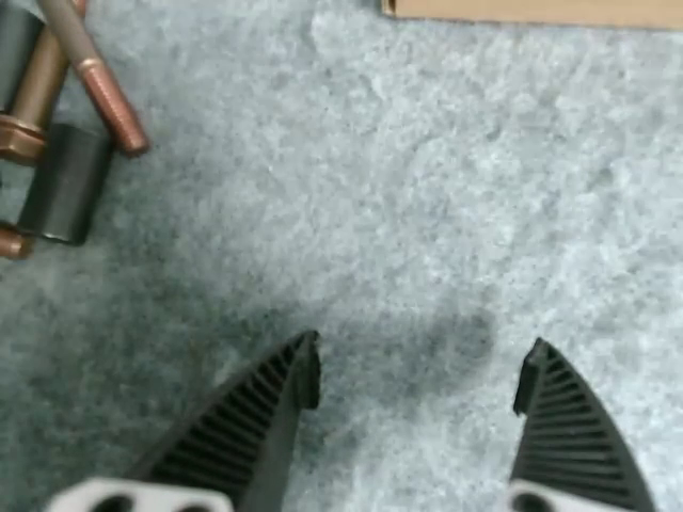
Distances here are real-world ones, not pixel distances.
**How far from point [607, 253] is point [228, 67]?**
13 cm

**depth from camera for point [272, 254]**
14 cm

**Estimate the distance from the camera to point [15, 469].**
14 cm

